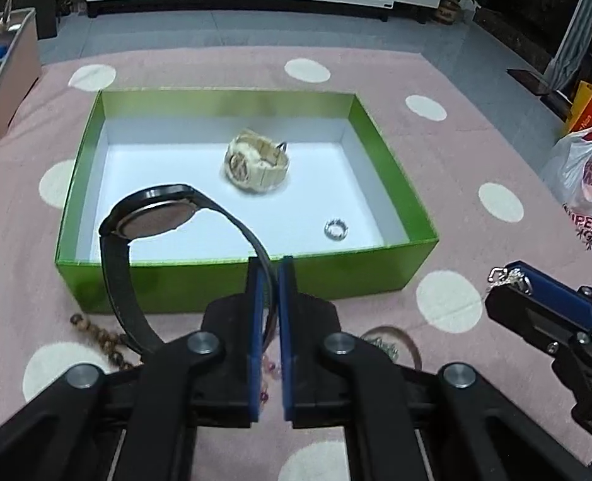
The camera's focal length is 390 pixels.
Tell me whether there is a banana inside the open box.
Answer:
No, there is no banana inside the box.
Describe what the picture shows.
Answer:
A black gripper holds a black watch in front of an open green box with a white interior on a pink dotted cloth, with other small jewellery-like items around.
For my depth test, please say which of the black watch at [152, 217] and the spot at [257, 139] is the farther object. Tell me briefly.
Answer:
The farther one is the spot at [257, 139].
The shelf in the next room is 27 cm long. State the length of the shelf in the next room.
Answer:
27 cm
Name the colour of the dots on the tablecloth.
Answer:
White
the pink dotted cloth at [489, 147] vs the green box at [363, 277], which is further away
Tell me briefly.
Answer:
My answer is the pink dotted cloth.
What's the distance between the spot at [23, 139] and the black watch at [152, 217]? Roughly is fine. Tell me briefly.
Answer:
~37 cm
